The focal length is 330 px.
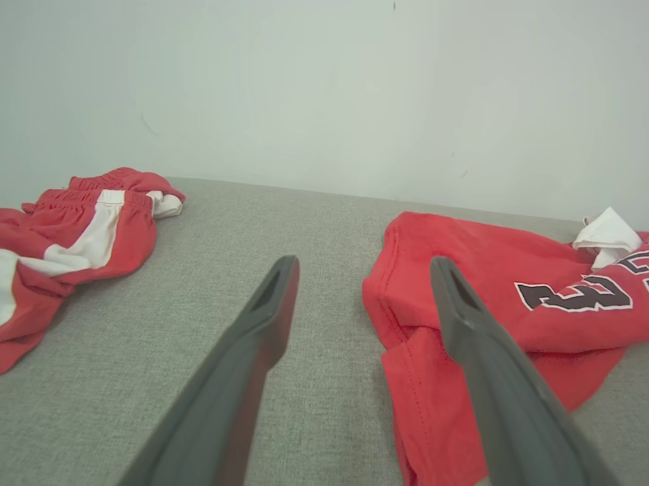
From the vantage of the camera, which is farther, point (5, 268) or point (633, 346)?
point (633, 346)

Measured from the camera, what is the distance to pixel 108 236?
0.277m

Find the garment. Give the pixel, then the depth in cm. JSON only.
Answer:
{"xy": [528, 297], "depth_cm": 26.5}

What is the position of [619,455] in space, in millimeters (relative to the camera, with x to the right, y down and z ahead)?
(174, 126, 164)

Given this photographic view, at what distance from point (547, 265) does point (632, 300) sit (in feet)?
0.308

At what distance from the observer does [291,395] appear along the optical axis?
0.626 feet

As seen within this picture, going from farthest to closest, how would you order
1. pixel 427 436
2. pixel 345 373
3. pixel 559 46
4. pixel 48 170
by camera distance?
pixel 48 170 → pixel 559 46 → pixel 345 373 → pixel 427 436

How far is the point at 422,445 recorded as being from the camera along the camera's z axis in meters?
0.156

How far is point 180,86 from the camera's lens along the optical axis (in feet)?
1.875

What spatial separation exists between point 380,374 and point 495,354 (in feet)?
0.491

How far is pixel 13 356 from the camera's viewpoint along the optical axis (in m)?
0.198

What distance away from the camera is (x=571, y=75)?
526 millimetres

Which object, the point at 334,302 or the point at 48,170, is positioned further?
the point at 48,170

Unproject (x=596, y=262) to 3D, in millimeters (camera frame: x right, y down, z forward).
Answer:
(273, 19, 297)

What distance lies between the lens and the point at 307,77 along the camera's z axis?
1.825 ft

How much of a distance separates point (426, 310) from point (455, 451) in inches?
3.14

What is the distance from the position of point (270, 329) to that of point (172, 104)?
2.032ft

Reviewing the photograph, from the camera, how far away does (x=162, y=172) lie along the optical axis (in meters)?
0.643
